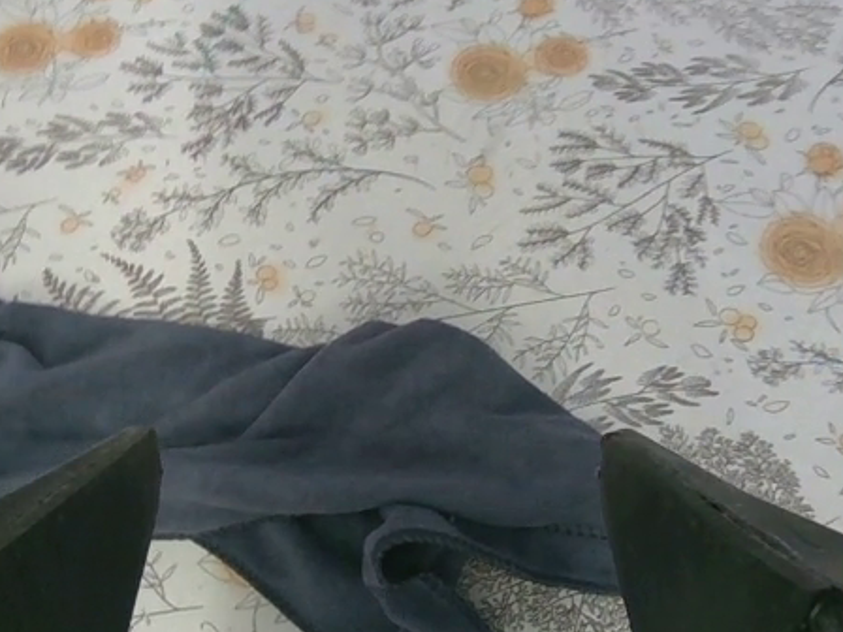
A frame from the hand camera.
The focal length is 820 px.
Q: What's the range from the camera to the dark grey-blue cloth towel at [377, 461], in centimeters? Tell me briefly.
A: Estimated at 33.3 cm.
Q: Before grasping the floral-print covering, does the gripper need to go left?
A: No.
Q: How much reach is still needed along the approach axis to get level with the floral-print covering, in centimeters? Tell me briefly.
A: 27.7 cm.
